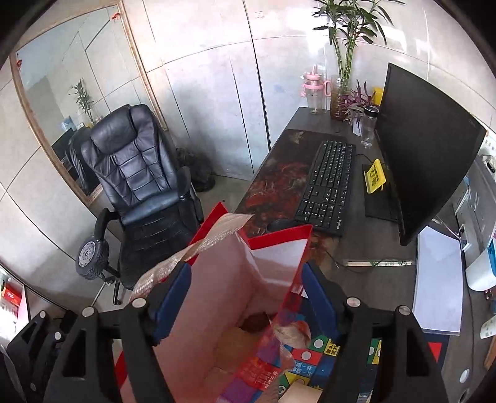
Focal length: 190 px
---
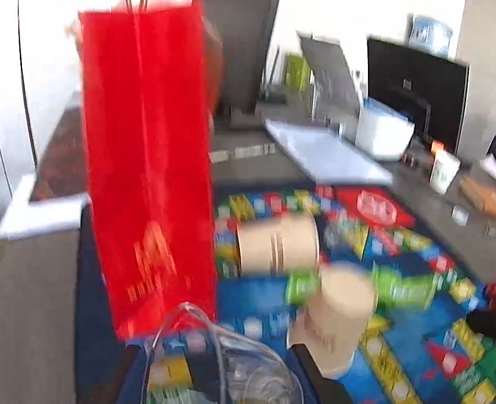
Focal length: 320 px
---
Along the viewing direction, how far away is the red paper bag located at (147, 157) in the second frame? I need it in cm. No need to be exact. 21
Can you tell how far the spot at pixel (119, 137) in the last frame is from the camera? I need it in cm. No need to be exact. 19
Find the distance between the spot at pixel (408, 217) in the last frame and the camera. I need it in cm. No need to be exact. 55
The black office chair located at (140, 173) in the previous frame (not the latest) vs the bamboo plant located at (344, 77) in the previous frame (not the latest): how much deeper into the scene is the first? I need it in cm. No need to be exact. 34
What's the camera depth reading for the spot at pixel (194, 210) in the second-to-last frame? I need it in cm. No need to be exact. 104
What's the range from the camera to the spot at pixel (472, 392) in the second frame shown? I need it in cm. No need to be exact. 25
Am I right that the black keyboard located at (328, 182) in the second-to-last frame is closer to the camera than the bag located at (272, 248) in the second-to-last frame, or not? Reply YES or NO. NO.
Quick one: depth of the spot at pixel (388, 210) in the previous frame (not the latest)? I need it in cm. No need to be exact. 44
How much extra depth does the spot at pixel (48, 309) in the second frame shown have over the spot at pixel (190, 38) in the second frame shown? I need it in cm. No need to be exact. 11
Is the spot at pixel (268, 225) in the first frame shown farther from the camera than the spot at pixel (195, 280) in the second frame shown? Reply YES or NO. YES.
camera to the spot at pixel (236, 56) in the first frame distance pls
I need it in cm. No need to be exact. 89
